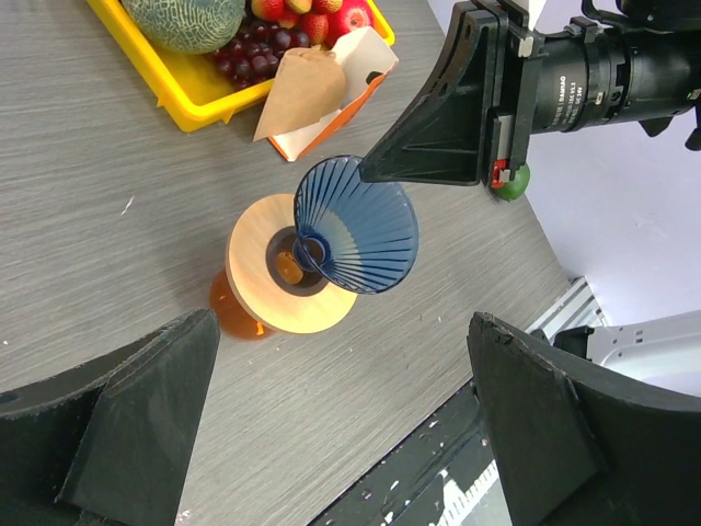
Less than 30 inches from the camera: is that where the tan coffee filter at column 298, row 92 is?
Yep

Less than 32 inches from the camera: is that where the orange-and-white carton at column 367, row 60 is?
Yep

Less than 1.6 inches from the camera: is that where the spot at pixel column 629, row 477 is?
Nope

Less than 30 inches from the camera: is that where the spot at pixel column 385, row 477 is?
Yep

